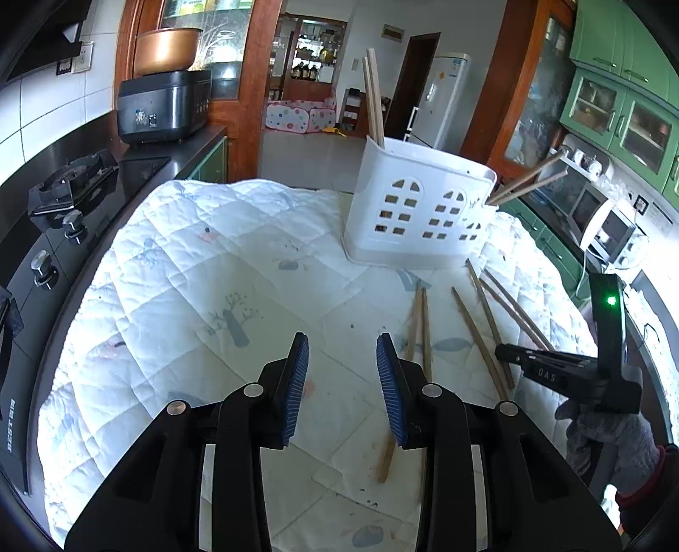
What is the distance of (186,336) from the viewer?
200 millimetres

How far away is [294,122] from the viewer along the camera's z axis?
10.847 ft

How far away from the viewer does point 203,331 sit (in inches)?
8.23

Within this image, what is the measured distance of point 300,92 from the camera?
3717 mm

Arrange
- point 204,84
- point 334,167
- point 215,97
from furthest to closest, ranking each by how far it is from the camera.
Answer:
1. point 334,167
2. point 215,97
3. point 204,84

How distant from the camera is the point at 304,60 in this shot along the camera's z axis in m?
3.431

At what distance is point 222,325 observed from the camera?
21.9 centimetres

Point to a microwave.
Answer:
(603, 221)

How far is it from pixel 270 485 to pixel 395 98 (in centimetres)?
467.1

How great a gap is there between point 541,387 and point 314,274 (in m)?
0.313

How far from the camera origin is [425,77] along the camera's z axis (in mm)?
2803

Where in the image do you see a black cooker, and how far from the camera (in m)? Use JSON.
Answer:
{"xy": [164, 108], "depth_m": 0.498}

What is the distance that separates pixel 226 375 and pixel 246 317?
0.062 metres

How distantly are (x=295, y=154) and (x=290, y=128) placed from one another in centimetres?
101.6

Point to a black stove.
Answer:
(68, 183)

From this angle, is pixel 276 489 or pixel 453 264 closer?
pixel 276 489

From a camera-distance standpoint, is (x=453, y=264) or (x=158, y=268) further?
(x=453, y=264)

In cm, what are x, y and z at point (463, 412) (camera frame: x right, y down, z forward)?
(3.5, 4.0, 6.2)

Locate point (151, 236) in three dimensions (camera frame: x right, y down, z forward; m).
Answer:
(-0.250, -0.050, 0.275)

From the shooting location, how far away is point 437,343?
25.5cm
